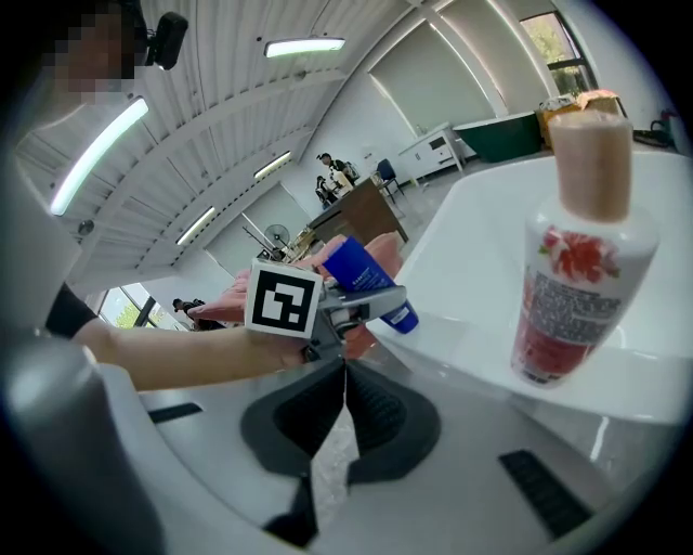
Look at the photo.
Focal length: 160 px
Q1. Quick one: depth of the spot at 368,192 (metres)? Round it. Answer in JSON.
A1. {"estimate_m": 1.4}

Q2. Estimate how far from the lens the spot at 345,223 is. Measure in metres. Round it. Answer in JSON.
A2. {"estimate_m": 1.4}

Q3. Find the distance between the spot at 295,244 and the spot at 345,223. Measure in metres. Round it. Answer in JSON.
A3. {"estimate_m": 4.4}

Q4. Check: the spot at 295,244 nearer than 10 meters to camera? Answer in JSON.
A4. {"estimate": true}

Q5. depth of the spot at 196,293
Measure in metres. Round it. Answer in JSON.
A5. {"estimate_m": 4.0}

Q6. How far apart are the spot at 422,179 and the spot at 196,293 in real space, point to point (metres)? Round it. Answer in JSON.
A6. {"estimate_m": 7.1}

